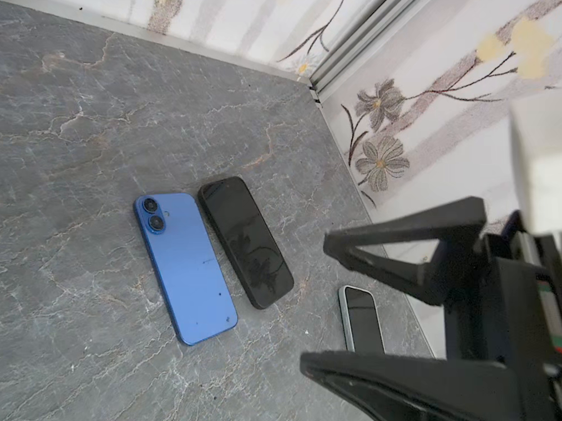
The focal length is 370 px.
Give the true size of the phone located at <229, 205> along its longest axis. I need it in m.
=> Around 0.149 metres, longest side.
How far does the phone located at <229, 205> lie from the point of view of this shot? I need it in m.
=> Maybe 0.440 metres.
